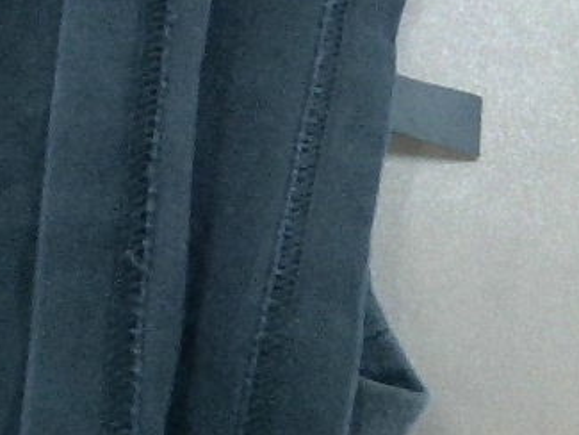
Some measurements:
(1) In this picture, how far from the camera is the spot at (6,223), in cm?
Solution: 16.9 cm.
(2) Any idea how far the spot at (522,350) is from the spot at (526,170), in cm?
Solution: 4.4 cm.
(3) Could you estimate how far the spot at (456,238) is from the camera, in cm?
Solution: 19.8 cm.
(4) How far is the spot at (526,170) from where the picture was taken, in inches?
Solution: 8.1 in.
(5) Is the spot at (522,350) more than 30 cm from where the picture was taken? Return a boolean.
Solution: False
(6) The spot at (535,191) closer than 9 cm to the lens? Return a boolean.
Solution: False
